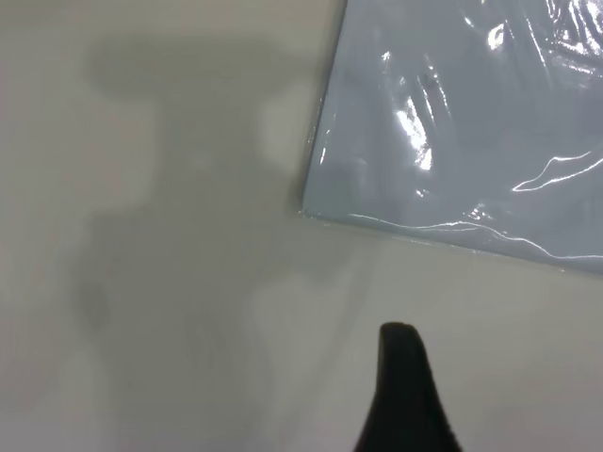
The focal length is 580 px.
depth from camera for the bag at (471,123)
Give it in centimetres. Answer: ~32.3 centimeters.
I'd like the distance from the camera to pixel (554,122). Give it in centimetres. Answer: ~33.2 centimeters.
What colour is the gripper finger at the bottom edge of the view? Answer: The gripper finger is black.
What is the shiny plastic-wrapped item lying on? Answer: It is lying on a plain, pale surface.
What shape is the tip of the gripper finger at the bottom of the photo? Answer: It is narrow with a blunt, rounded end that widens toward the bottom.
